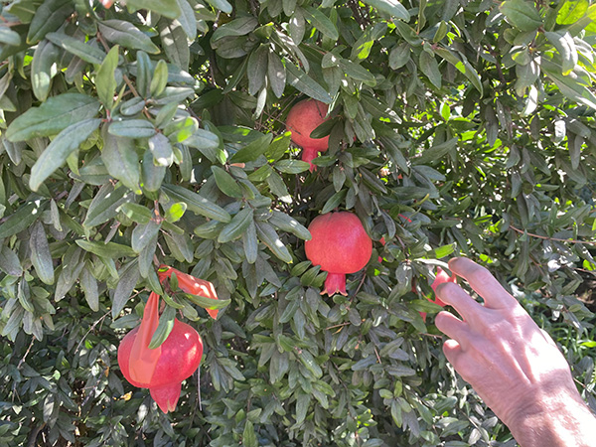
The green leaf seen at [53, 116] measures 25 mm across.
The green leaf seen at [53, 116] lies at roughly 513 mm from the camera.
Measured along its longest side, the green leaf seen at [53, 116] is about 72 mm.
